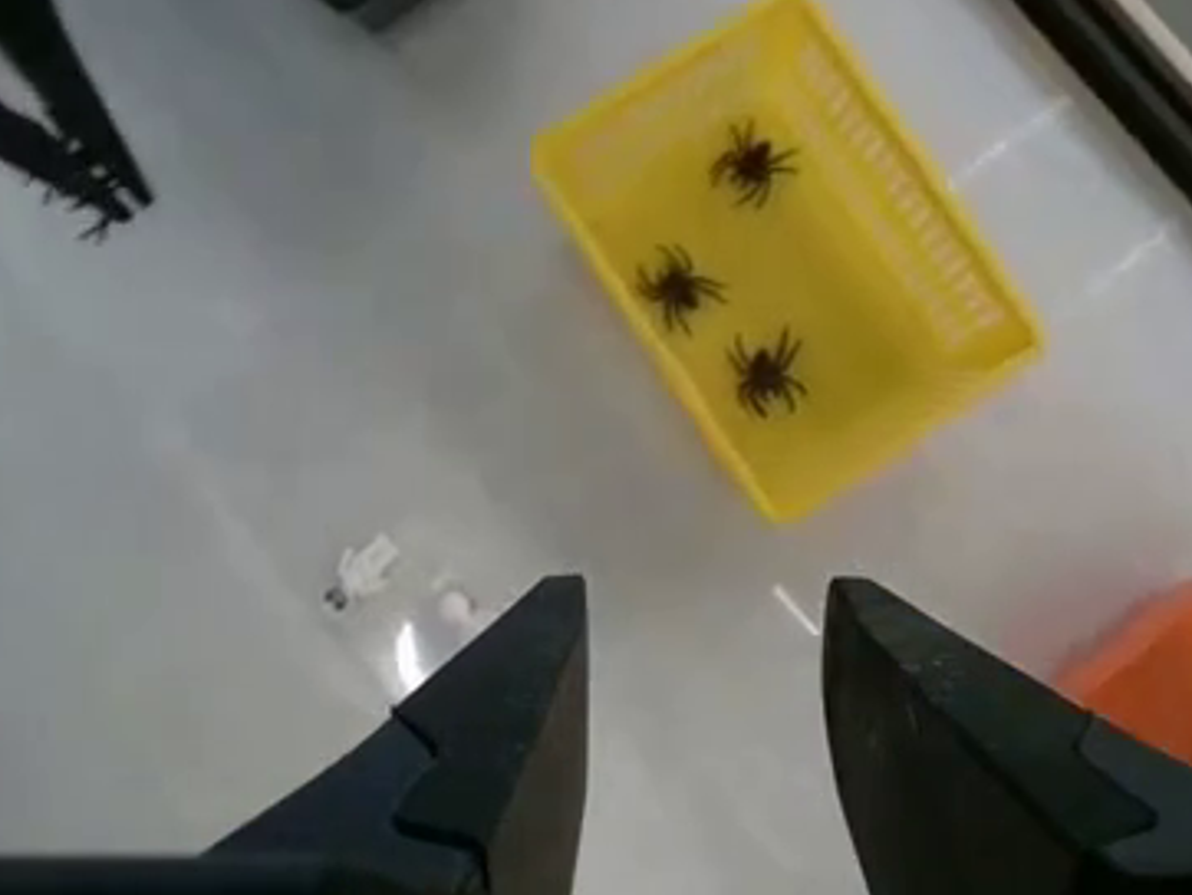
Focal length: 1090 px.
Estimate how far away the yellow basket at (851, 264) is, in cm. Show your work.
True span ≈ 11.8 cm
Opposite edges: (646, 344), (928, 156)
Span in pixels = sqrt((928 - 646)^2 + (344 - 156)^2) = 339 px
Distance = focal length * true span / span in pixels = 1090 * 11.8 / 339 = 37.9 cm
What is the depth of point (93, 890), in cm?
3.5
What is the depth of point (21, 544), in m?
0.394
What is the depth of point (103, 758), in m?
0.387
